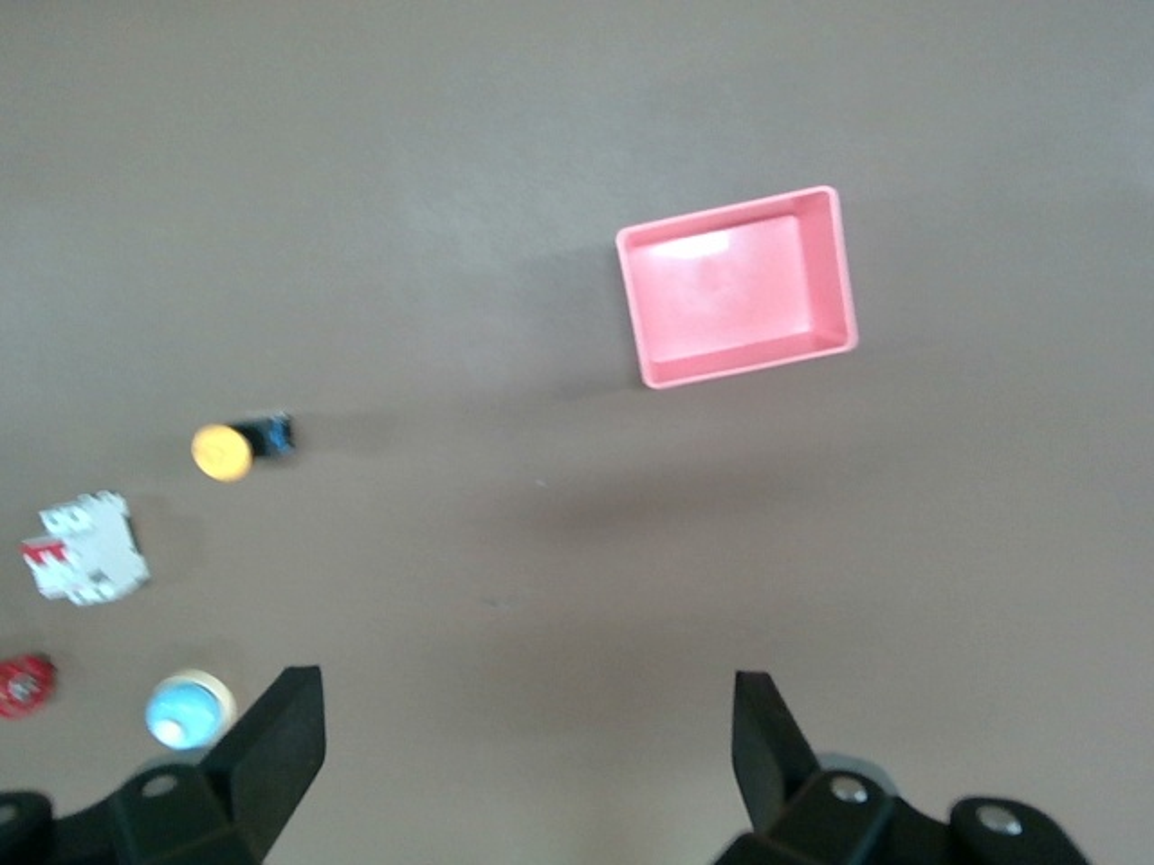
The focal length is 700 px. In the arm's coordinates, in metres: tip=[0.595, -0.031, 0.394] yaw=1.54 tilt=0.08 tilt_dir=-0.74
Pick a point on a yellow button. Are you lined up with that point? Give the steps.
Yellow button: at (222, 451)
Spot straight below the gripper: (587, 423)
Error right in the image ≈ -0.254 m
Error up in the image ≈ -0.004 m
Image right, in the arm's axes = (cos(yaw), sin(yaw)) = (cos(1.54), sin(1.54)) = (0.031, 1.000)
Image up, in the arm's axes = (-sin(yaw), cos(yaw)) = (-1.000, 0.031)
Move = error right × image right + error up × image up = -0.254 × (0.031, 1.000) + (-0.004) × (-1.000, 0.031) = (-0.004, -0.254) m
Target = tip + move = (0.595, -0.031) + (-0.004, -0.254) = (0.591, -0.285) m
Length of the move = √((-0.004)² + (-0.254)²) = 0.254 m
Lined up (within 0.02 m)? 0.254 ≥ 0.02, so no
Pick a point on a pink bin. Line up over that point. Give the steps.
Pink bin: at (740, 287)
Spot straight below the gripper: (587, 423)
Error right in the image ≈ 0.118 m
Error up in the image ≈ 0.105 m
Image right, in the arm's axes = (cos(yaw), sin(yaw)) = (cos(1.54), sin(1.54)) = (0.031, 1.000)
Image up, in the arm's axes = (-sin(yaw), cos(yaw)) = (-1.000, 0.031)
Move = error right × image right + error up × image up = 0.118 × (0.031, 1.000) + 0.105 × (-1.000, 0.031) = (-0.101, 0.121) m
Target = tip + move = (0.595, -0.031) + (-0.101, 0.121) = (0.494, 0.090) m
Length of the move = √((-0.101)² + 0.121²) = 0.158 m
Lined up already (within 0.02 m)? 0.158 ≥ 0.02, so no
